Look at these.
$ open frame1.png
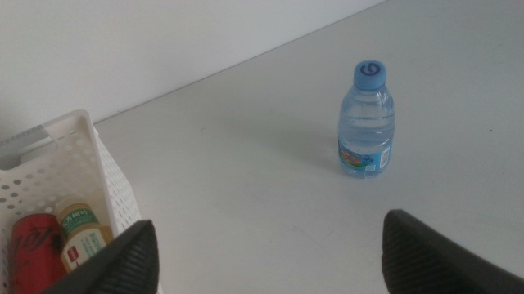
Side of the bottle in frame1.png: right.
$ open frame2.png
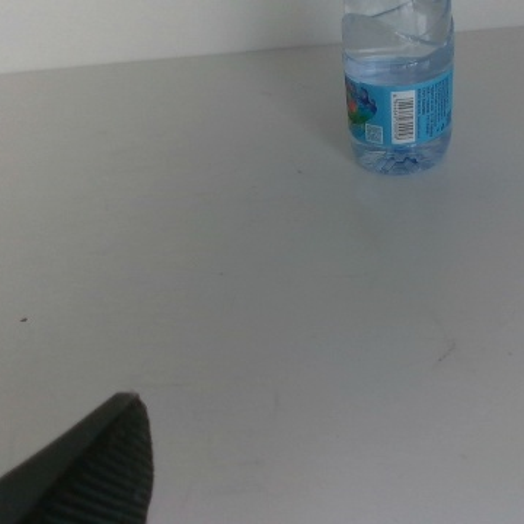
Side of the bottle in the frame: right.
